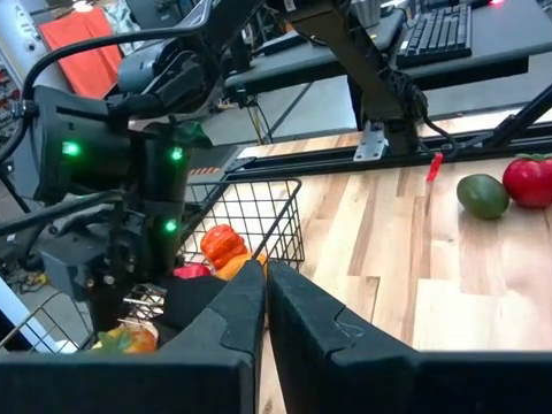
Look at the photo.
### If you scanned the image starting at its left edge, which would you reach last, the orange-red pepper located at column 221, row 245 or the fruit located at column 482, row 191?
the fruit

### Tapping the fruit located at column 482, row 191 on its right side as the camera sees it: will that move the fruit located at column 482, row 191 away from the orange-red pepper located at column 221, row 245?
no

